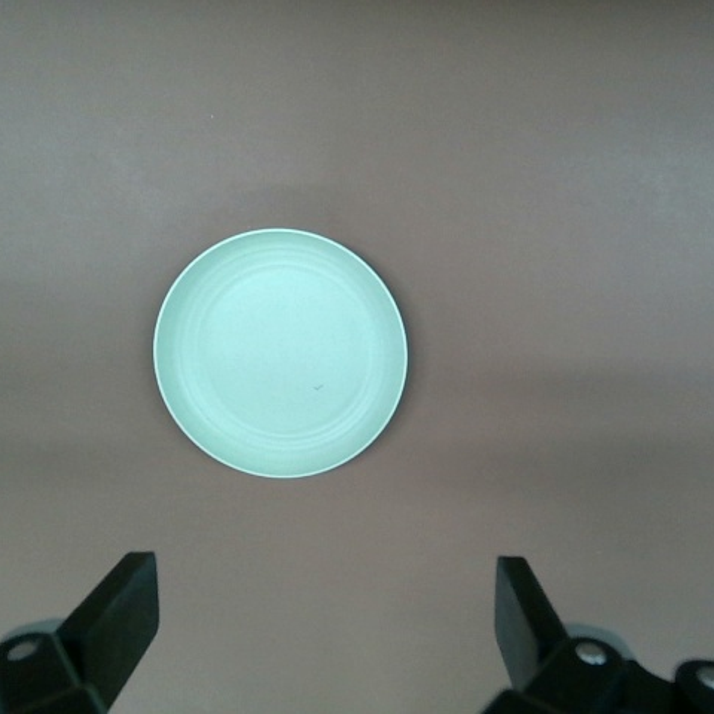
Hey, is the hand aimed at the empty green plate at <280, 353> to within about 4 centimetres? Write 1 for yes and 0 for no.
0
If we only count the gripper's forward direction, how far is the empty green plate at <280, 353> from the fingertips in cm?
37.7
